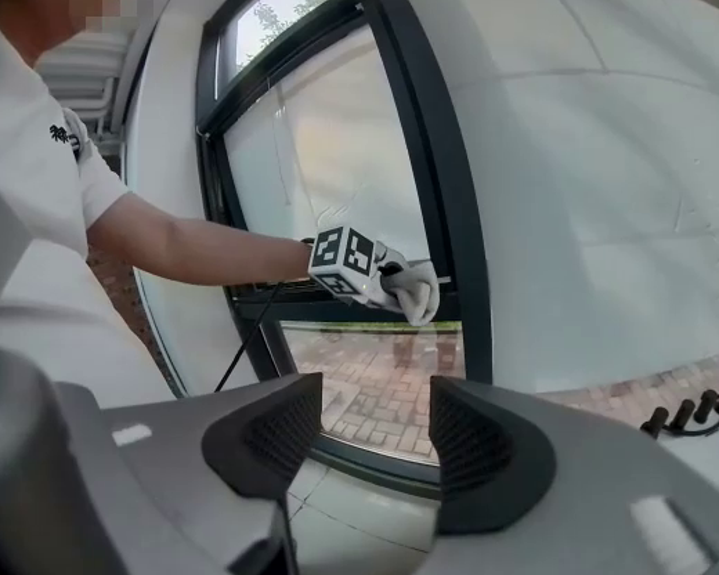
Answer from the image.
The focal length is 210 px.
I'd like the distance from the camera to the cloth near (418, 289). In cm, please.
Depth: 30.2 cm.
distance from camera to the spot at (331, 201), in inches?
The camera is 23.3 in from the spot at (331, 201).
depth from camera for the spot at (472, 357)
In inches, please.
The spot at (472, 357) sits about 15.4 in away.
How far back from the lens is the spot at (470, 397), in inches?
That's 2.6 in.
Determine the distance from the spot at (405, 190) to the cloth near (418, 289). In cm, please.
~31.2 cm
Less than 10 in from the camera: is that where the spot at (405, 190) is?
No.
